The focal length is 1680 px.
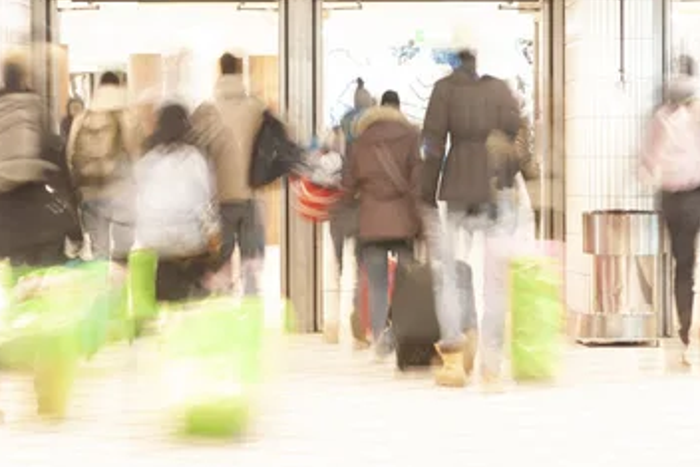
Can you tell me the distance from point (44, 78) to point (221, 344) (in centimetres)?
590

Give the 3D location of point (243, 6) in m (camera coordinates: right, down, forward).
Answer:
(-0.83, -1.77, 13.06)

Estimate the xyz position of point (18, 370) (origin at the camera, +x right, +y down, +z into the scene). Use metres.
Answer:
(-1.62, 0.67, 8.26)

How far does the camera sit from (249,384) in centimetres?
773

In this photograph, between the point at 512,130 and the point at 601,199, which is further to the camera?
the point at 601,199

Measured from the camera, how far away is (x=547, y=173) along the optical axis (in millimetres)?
13029

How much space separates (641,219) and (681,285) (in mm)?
1835

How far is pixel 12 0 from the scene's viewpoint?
1234 cm

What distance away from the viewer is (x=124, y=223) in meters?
9.97

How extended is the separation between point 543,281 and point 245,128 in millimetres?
2244

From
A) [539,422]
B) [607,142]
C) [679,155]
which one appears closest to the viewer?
[539,422]

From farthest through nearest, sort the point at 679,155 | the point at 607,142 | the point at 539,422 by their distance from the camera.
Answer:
1. the point at 607,142
2. the point at 679,155
3. the point at 539,422

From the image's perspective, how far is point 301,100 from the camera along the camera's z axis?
1283cm

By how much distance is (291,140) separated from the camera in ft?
35.6

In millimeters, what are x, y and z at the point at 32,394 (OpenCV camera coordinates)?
(-1684, 855, 8939)

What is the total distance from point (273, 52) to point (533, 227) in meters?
2.46

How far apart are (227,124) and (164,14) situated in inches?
129

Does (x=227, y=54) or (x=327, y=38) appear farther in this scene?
(x=327, y=38)

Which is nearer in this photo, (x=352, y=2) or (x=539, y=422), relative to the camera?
(x=539, y=422)

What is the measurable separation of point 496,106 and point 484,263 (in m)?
0.89

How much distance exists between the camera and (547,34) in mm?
13058

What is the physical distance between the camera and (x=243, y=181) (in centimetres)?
1028

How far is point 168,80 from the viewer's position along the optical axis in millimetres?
14421
